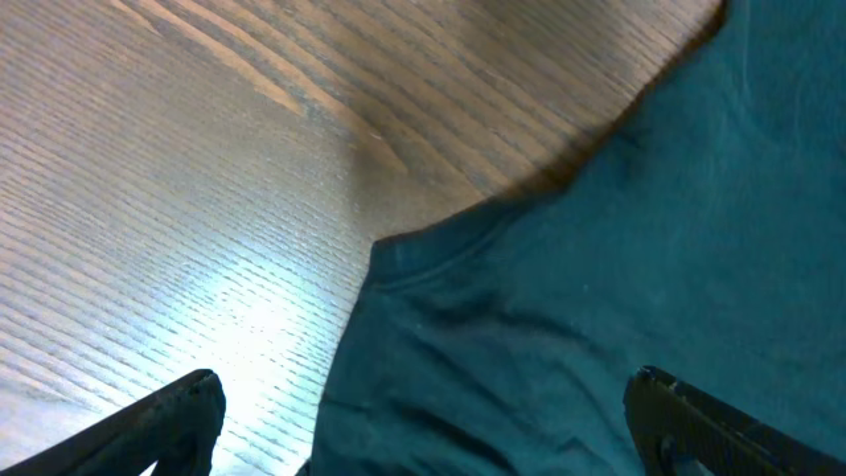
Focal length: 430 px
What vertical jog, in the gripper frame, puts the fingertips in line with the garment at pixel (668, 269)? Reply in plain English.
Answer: Move the gripper 56 mm down.
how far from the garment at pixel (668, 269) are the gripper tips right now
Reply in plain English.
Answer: Around 216 mm to the garment at pixel (668, 269).
